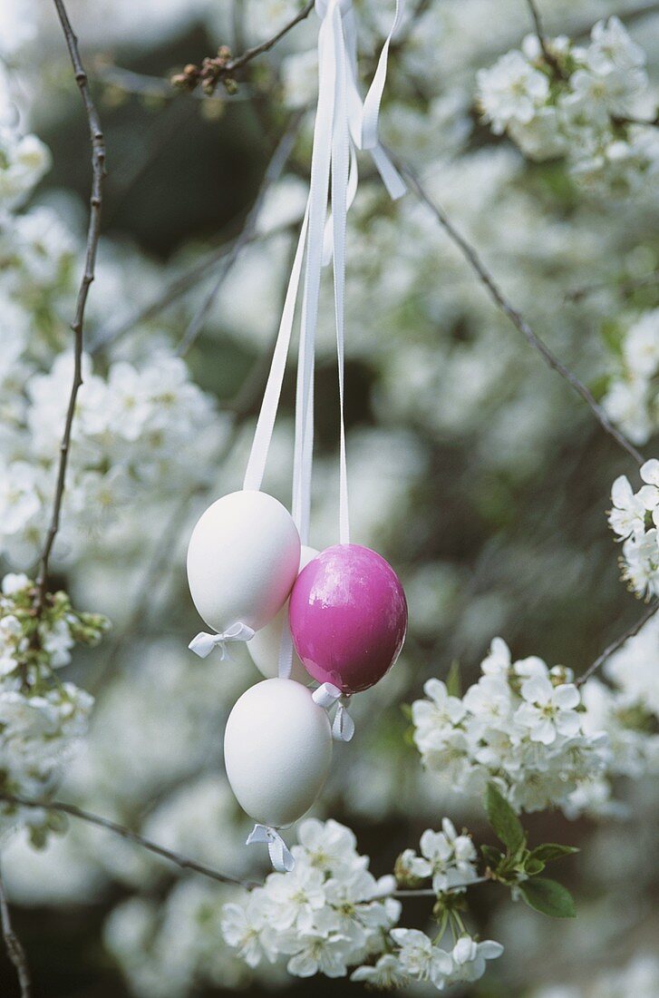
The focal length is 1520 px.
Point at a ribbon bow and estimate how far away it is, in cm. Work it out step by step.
Position in the image: (219, 640)
Endpoints: (190, 650), (255, 631)
Size in the image = sqrt((255 - 190)**2 + (650 - 631)**2) = 68 px
Actual size ~ 2.4 cm
Depth = focal length * actual size / size in the image = 1520 * 2.4 / 68 = 53.6 cm
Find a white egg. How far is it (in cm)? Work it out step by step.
Position in the image: (276, 750)
Endpoints: (275, 826), (278, 679)
Size in the image = sqrt((278 - 275)**2 + (826 - 679)**2) = 147 px
Actual size ~ 5.4 cm
Depth = focal length * actual size / size in the image = 1520 * 5.4 / 147 = 55.8 cm
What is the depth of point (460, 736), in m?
0.66
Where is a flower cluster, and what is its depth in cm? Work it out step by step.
Position in the image: (357, 912)
Endpoints: (223, 912), (500, 946)
Size in the image = sqrt((500 - 223)**2 + (946 - 912)**2) = 279 px
Actual size ~ 12.1 cm
Depth = focal length * actual size / size in the image = 1520 * 12.1 / 279 = 65.9 cm
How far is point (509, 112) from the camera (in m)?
0.78
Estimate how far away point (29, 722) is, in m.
0.69
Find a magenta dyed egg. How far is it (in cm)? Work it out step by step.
Position in the image: (347, 616)
Endpoints: (347, 544), (349, 691)
Size in the image = sqrt((349 - 347)**2 + (691 - 544)**2) = 147 px
Actual size ~ 5.4 cm
Depth = focal length * actual size / size in the image = 1520 * 5.4 / 147 = 55.8 cm
